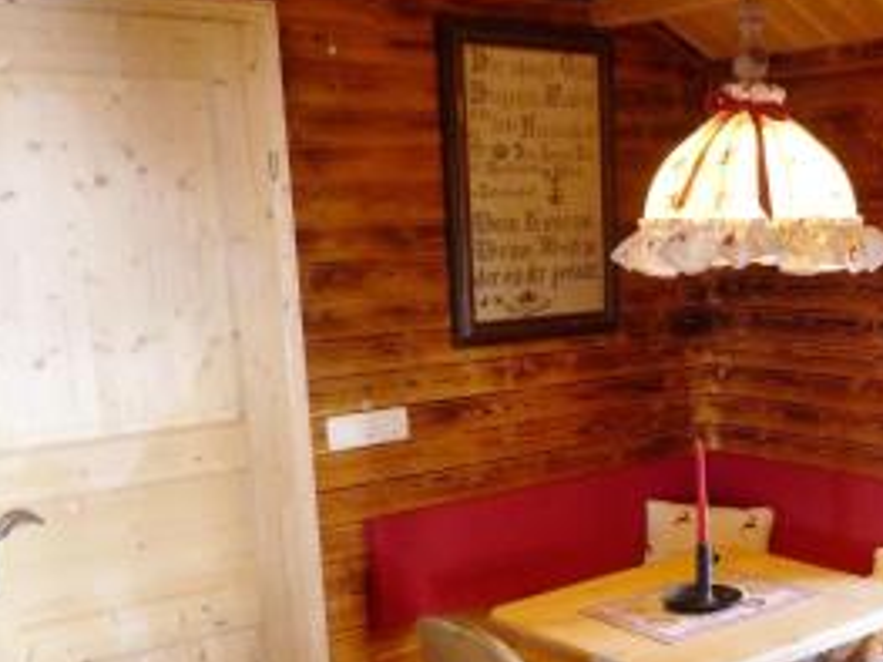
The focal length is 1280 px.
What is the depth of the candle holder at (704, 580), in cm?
279.3
